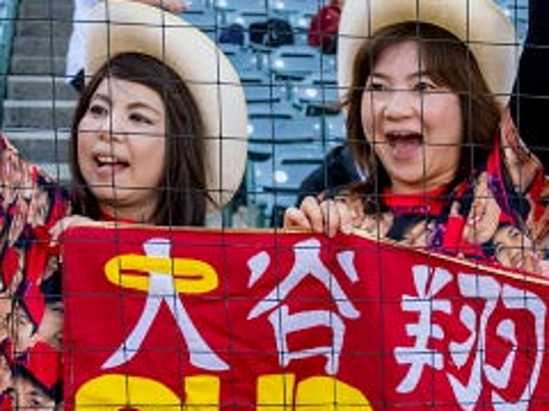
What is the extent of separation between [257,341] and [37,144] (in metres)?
4.37

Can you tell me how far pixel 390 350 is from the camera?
7.41 feet

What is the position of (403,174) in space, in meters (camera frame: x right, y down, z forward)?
(0.22, -0.05, 2.29)

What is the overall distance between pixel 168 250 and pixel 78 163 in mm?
218

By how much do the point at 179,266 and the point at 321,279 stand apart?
0.77 feet

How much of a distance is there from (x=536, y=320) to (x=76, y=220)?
77cm

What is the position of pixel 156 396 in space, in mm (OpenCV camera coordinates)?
(-192, 314, 2294)

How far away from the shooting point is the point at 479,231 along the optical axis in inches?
88.0

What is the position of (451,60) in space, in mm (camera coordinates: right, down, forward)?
(302, -249, 2331)

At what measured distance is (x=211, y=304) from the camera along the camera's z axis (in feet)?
7.57

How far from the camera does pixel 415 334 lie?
2263 millimetres

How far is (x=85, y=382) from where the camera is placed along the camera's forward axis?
2.25m

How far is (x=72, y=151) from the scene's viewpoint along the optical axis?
2.37m

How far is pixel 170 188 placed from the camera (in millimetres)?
2333

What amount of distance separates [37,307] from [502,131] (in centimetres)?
81

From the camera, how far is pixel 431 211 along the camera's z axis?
2.29 m

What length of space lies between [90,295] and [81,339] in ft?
0.23

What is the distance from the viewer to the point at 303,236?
2283 mm
